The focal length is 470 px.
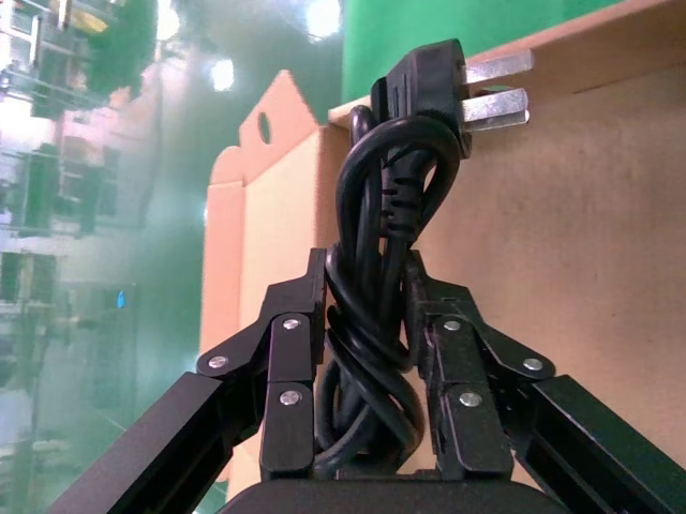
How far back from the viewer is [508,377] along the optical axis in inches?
4.28

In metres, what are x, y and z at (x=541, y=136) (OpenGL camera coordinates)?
(0.109, 0.066, -0.256)

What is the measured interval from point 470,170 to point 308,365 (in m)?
0.214

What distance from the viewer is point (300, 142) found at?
330 mm

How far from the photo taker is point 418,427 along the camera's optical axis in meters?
0.142

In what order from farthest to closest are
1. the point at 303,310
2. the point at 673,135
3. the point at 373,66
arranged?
the point at 373,66 > the point at 673,135 > the point at 303,310

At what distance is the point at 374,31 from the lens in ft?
1.142

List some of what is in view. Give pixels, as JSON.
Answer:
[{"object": "bundled power cord", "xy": [385, 246]}]

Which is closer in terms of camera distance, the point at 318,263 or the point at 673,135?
the point at 318,263

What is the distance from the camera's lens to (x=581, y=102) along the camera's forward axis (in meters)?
0.244

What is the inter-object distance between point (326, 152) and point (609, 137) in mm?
161

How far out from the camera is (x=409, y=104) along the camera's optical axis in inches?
5.55

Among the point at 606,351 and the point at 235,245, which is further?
the point at 235,245

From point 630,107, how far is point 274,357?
22.0 centimetres

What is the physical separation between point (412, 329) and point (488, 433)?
0.053 m

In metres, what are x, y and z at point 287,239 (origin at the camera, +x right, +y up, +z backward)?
(-0.041, 0.013, -0.348)

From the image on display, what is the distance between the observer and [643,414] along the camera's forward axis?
0.216 metres

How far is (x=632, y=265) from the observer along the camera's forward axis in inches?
8.79
